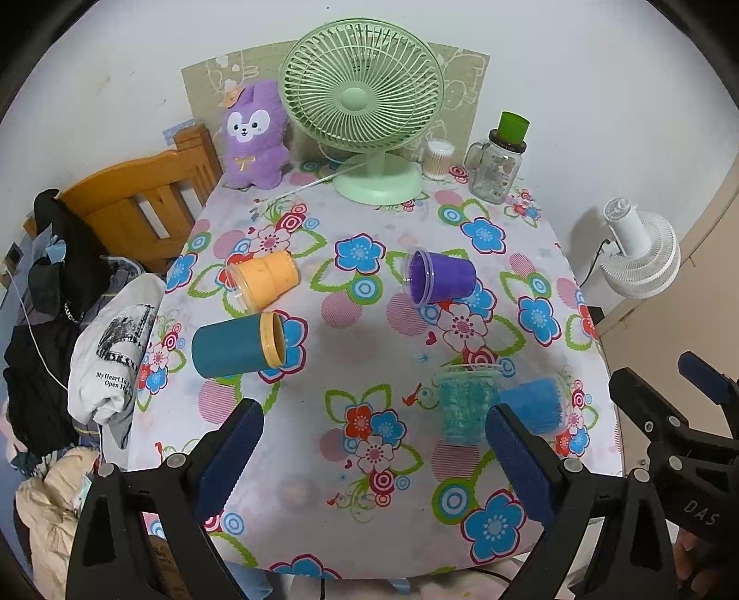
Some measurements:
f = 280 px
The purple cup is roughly 6.3 cm across.
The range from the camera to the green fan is 24.9 cm.
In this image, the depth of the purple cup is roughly 32.4 cm.
